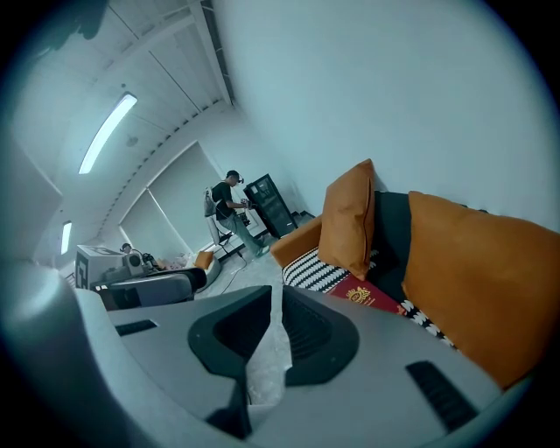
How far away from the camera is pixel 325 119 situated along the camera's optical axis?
0.582 m

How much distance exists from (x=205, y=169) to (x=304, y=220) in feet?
7.330

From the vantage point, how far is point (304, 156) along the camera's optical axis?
111.4cm

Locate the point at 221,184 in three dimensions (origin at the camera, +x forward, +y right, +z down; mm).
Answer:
(1775, -839, -548)

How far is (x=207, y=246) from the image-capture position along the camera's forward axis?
9.269 feet

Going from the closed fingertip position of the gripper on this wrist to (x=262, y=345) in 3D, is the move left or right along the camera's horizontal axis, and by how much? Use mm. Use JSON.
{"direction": "left", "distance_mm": 129}

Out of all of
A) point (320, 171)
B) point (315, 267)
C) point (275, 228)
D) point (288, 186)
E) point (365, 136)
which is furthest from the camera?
point (288, 186)

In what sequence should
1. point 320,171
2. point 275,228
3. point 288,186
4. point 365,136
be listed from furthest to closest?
point 288,186 → point 275,228 → point 320,171 → point 365,136

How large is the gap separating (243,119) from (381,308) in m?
3.071

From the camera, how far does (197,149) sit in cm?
224.8

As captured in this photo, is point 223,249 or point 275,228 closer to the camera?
point 275,228

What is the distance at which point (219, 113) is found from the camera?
79.90 inches

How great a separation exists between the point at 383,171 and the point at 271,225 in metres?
1.743

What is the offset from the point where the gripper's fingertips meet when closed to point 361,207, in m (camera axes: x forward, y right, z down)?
(0.404, 0.354, -0.115)

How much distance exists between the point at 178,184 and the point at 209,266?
6.168ft

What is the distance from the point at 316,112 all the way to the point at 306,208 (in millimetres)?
1736

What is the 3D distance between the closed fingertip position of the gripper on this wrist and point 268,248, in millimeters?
2040

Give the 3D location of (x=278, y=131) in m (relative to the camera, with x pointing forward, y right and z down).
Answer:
(1.275, -0.017, -0.984)

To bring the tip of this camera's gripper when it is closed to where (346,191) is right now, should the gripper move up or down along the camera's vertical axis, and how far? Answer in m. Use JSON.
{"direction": "up", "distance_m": 0.197}

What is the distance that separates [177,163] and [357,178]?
10.650ft

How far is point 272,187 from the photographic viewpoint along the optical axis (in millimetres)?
1873

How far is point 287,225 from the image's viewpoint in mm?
2075

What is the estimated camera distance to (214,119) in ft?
6.745

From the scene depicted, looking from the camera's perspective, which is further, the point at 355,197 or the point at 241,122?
the point at 241,122

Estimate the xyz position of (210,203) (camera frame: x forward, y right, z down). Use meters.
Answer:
(1.730, -0.982, -0.266)

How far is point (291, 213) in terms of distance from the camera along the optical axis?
2.661m

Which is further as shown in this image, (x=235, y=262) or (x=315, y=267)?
(x=235, y=262)
